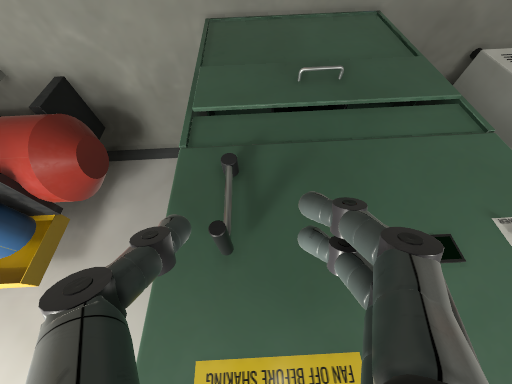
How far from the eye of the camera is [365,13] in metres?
1.056

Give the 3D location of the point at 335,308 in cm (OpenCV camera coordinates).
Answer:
(13.9, 20.4, 36.2)

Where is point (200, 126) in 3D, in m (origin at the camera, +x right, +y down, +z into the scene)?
(-0.171, -0.202, 0.636)

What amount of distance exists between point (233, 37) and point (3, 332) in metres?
1.945

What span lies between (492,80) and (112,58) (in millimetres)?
2142

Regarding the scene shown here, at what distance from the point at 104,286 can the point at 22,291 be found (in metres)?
1.846

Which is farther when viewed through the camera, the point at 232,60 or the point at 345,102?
the point at 232,60

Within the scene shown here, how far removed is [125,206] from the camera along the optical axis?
1.514 meters

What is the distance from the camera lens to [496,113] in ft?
3.706

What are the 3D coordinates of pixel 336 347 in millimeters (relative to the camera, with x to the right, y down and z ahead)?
(130, 251, 333)

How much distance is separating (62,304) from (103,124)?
76.76 inches

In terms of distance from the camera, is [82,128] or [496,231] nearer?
[496,231]

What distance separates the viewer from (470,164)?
52.3cm

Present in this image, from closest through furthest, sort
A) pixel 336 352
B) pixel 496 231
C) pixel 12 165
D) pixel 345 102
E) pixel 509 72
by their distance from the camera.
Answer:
pixel 336 352 → pixel 496 231 → pixel 345 102 → pixel 12 165 → pixel 509 72

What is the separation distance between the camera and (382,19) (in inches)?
40.09

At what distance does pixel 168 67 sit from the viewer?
1250 millimetres

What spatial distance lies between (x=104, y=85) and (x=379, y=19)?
1.622 meters

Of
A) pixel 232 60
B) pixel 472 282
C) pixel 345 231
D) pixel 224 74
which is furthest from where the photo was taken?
pixel 232 60

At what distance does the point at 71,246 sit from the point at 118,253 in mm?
334

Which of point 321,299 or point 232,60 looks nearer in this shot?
point 321,299

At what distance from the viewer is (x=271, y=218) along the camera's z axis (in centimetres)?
45.6

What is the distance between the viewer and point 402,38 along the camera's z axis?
0.895 m

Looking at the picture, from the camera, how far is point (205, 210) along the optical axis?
470 mm
